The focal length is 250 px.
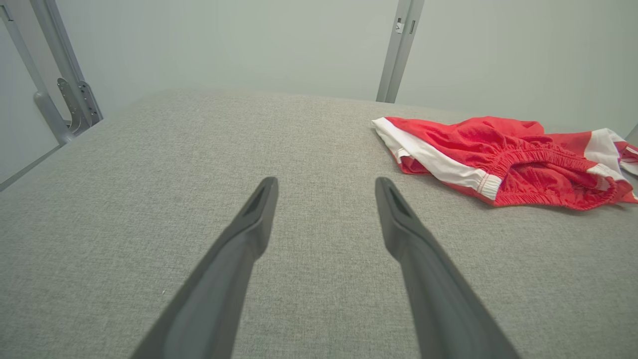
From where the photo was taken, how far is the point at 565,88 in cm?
78.3

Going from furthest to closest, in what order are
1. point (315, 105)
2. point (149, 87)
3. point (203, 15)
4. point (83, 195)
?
point (149, 87)
point (203, 15)
point (315, 105)
point (83, 195)

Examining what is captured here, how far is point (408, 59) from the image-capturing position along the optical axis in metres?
0.737

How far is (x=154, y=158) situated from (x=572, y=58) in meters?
1.149

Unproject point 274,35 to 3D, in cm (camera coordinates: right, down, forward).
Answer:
(-13.0, -39.2, 69.1)

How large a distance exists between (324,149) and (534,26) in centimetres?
81.8

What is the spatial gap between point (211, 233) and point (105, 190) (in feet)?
0.424

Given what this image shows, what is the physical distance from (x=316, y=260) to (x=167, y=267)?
0.384 feet

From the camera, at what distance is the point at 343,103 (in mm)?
460

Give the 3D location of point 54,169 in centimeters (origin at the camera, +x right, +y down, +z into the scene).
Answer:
(-30.4, -0.2, 25.9)

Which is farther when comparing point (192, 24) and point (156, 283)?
point (192, 24)

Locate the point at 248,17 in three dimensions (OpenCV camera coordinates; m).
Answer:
(-0.200, -0.430, 0.662)

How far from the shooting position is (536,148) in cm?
29.3

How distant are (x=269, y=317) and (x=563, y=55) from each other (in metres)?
1.085

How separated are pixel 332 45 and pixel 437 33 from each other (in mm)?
306

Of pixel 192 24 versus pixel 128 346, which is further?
pixel 192 24

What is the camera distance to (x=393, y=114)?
43.5 cm

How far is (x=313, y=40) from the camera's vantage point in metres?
0.699

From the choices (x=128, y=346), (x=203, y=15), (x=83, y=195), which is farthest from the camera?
(x=203, y=15)

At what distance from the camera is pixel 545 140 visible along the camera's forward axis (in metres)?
0.300

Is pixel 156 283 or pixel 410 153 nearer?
pixel 156 283

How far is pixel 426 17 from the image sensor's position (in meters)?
0.664

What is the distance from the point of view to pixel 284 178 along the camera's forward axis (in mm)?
265
